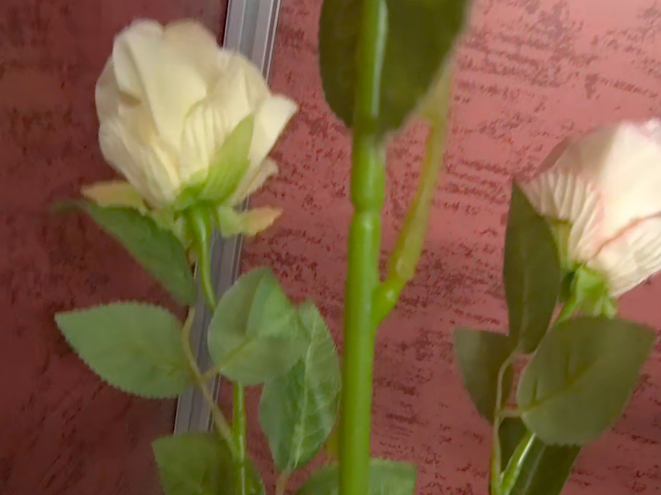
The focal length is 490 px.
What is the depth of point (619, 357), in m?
0.137
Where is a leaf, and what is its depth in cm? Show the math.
Location: (125, 339)
Opposite edges: (82, 360), (183, 342)
Span in the image = sqrt((183 - 82)**2 + (360 - 342)**2) = 103 px
True span ~ 3.7 cm
Depth = focal length * true span / span in the image = 490 * 3.7 / 103 = 17.6 cm
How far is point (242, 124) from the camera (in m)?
0.166
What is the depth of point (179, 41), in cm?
16.5
